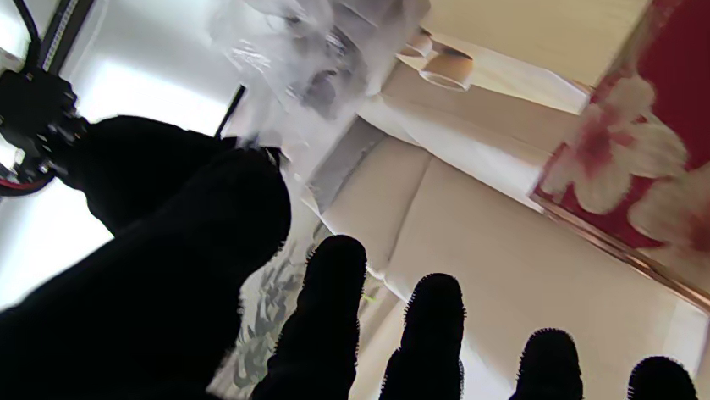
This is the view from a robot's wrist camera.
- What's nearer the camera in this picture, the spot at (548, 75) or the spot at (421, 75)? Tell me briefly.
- The spot at (548, 75), I think.
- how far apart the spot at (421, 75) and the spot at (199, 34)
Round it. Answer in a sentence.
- They're about 61 cm apart.
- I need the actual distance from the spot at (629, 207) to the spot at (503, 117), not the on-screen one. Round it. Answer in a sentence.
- I get 53 cm.
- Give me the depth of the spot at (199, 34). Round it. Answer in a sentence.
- The depth is 109 cm.
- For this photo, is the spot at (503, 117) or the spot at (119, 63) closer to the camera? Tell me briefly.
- The spot at (503, 117), by the look of it.
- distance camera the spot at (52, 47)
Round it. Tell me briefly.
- Approximately 92 cm.
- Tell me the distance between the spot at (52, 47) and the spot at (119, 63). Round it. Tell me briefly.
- Best guess: 13 cm.
